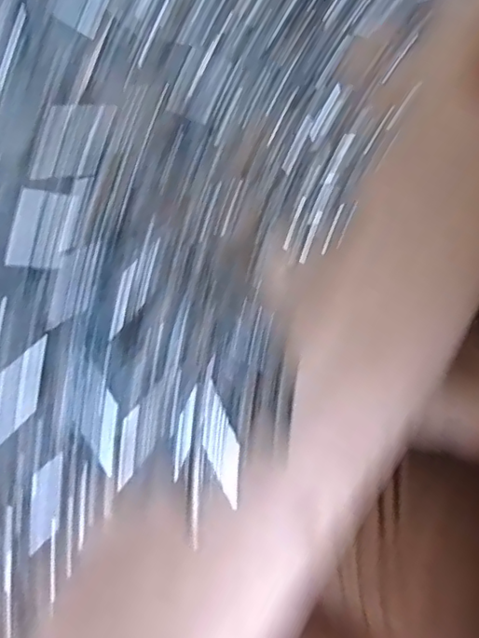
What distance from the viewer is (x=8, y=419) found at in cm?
33.2

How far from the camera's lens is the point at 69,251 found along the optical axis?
1.124 ft

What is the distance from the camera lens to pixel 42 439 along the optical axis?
333 millimetres

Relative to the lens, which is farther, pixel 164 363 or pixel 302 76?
pixel 302 76

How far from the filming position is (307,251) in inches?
15.55

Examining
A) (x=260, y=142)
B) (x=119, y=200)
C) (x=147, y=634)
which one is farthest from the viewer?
(x=260, y=142)

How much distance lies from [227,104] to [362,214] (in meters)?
0.123

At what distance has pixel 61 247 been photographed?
0.342 metres

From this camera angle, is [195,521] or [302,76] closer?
[195,521]

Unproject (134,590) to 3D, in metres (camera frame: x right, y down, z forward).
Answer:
(-0.055, 0.139, 0.331)

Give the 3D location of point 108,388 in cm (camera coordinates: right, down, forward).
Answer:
(-7.4, 3.8, 33.7)

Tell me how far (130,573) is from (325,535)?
0.347ft

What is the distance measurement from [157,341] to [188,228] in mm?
80

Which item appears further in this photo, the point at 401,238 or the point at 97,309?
the point at 401,238

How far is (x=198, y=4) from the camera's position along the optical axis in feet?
1.272

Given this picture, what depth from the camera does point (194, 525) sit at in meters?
0.333

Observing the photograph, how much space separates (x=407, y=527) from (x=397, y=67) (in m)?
0.332

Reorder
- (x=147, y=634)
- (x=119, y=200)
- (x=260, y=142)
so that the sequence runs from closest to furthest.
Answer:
(x=147, y=634)
(x=119, y=200)
(x=260, y=142)

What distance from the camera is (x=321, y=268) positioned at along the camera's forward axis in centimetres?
39.2

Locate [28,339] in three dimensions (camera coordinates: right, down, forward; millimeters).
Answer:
(-120, 11, 333)

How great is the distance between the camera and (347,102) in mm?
406

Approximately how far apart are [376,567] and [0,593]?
253 mm

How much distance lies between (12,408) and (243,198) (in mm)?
196
